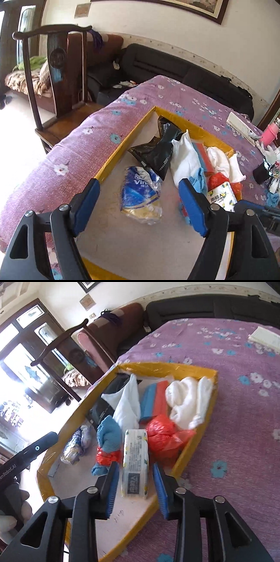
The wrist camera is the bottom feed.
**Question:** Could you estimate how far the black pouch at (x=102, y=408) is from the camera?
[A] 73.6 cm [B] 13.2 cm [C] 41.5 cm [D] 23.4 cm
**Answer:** D

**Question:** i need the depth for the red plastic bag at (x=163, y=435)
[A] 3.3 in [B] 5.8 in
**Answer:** B

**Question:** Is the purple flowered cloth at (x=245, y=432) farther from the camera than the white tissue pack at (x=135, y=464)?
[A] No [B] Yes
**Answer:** B

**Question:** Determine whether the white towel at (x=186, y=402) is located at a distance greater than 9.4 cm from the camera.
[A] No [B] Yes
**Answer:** B

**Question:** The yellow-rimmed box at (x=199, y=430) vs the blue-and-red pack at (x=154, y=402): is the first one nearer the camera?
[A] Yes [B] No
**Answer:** A

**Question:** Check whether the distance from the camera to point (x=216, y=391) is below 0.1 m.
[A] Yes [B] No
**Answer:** B

